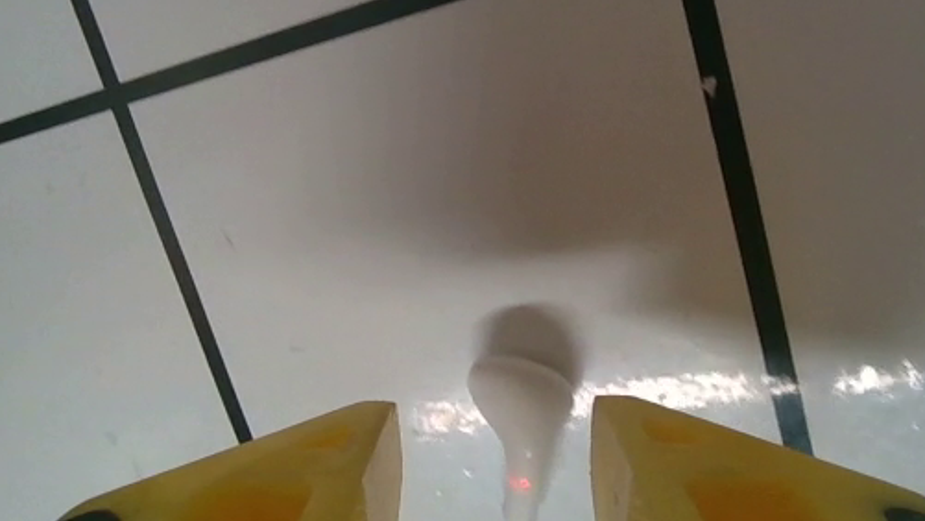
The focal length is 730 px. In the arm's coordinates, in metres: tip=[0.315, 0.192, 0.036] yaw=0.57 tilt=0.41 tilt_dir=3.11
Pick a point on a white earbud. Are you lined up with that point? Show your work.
White earbud: pixel (523, 398)
Spot straight below the gripper: (545, 349)
Error right in the image ≈ -0.003 m
Error up in the image ≈ -0.009 m
Image right, in the arm's axes = (cos(yaw), sin(yaw)) = (cos(0.57), sin(0.57)) = (0.842, 0.540)
Image up, in the arm's axes = (-sin(yaw), cos(yaw)) = (-0.540, 0.842)
Move = error right * image right + error up * image up = -0.003 * (0.842, 0.540) + (-0.009) * (-0.540, 0.842) = (0.002, -0.009) m
Target = tip + move = (0.315, 0.192) + (0.002, -0.009) = (0.317, 0.183) m
Distance to move = sqrt(0.002^2 + (-0.009)^2) = 0.009 m
Lined up (within 0.02 m)? 0.009 < 0.02, so yes
